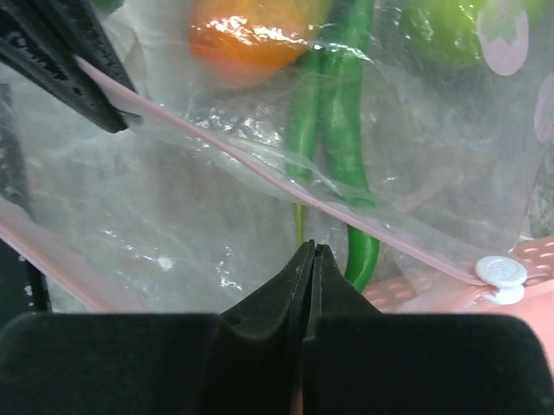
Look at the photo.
For the fingertips to be even with the apple at 437,21, the arm must advance 13.7 centimeters.
With the gripper as reference, the apple at 437,21 sits to the right.
